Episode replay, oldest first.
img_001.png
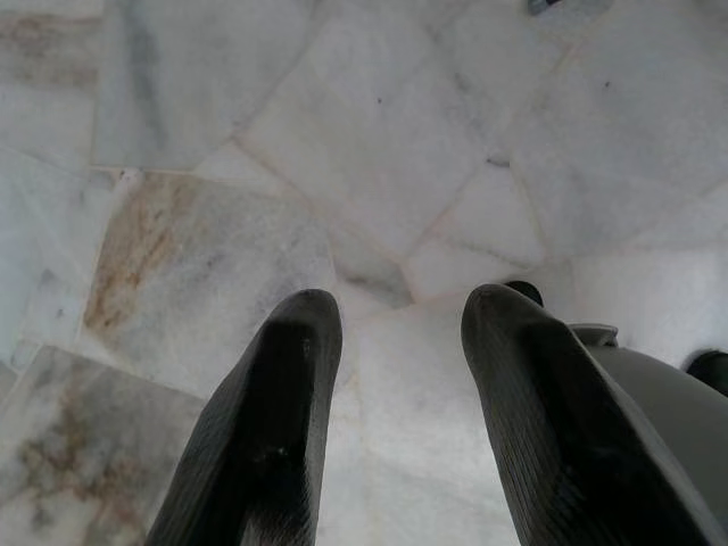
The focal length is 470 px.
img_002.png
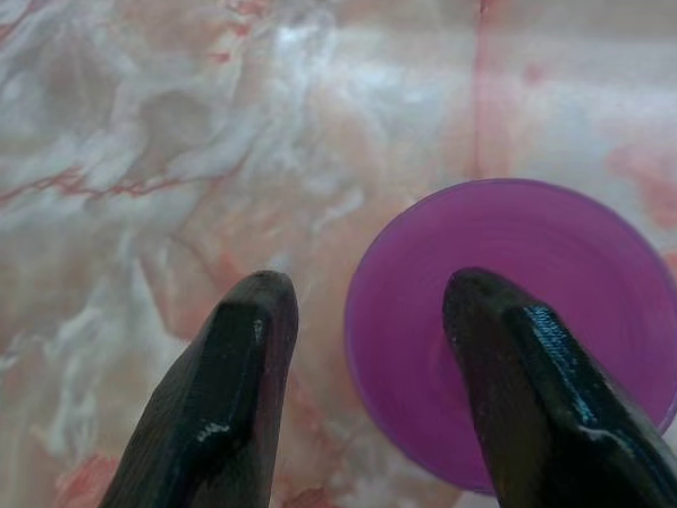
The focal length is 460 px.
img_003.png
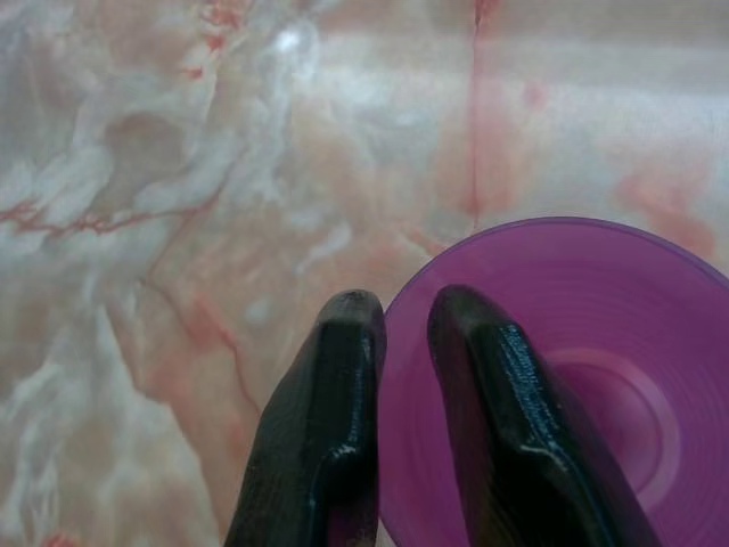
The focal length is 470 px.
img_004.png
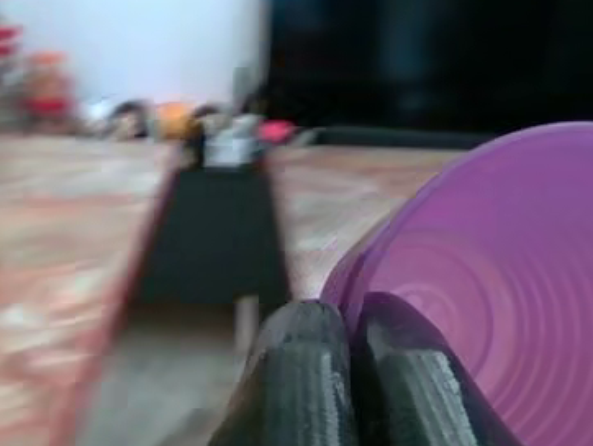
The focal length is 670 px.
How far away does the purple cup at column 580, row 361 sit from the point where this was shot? 14.1 cm
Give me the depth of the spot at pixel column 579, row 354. 14.2 cm
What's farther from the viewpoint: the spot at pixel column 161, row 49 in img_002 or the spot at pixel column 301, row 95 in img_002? the spot at pixel column 161, row 49 in img_002
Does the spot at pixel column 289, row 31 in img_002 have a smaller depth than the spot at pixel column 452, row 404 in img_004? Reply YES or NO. NO
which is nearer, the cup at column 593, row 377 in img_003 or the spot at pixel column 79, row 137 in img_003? the cup at column 593, row 377 in img_003
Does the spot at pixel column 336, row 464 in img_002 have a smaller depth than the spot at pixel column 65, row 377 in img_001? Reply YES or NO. YES
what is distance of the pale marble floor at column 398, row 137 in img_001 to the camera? 66.7 cm
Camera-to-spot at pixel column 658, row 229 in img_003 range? 16.1 cm
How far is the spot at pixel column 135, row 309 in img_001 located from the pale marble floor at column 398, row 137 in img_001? 49.8 cm
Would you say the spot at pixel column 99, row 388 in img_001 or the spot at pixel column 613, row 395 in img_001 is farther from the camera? the spot at pixel column 99, row 388 in img_001
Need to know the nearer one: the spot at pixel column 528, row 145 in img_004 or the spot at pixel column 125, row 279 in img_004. the spot at pixel column 528, row 145 in img_004
